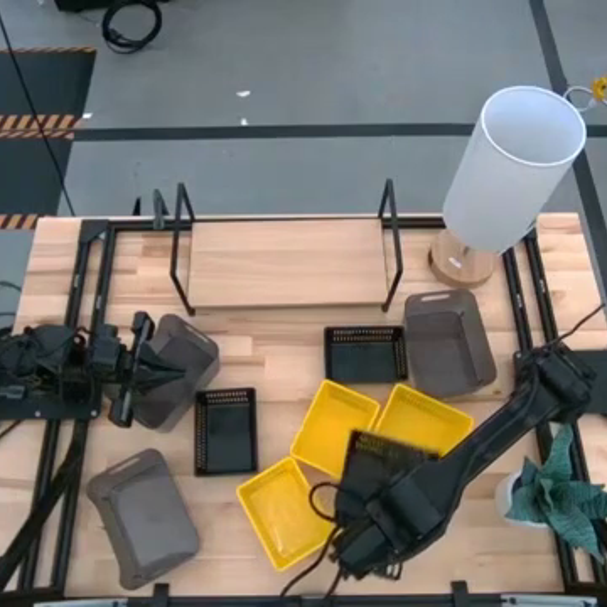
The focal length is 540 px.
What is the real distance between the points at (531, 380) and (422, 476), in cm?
17.3
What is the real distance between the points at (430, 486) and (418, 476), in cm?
1.6
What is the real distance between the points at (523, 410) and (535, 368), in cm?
6.6
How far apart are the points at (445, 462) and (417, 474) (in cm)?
3.6
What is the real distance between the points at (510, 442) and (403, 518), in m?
0.147
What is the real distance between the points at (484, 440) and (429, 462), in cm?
6.9
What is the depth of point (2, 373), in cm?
90.8
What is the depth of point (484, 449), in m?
0.605
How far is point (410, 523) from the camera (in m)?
0.584
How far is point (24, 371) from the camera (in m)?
0.838
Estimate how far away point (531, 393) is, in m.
0.619
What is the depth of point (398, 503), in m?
0.590
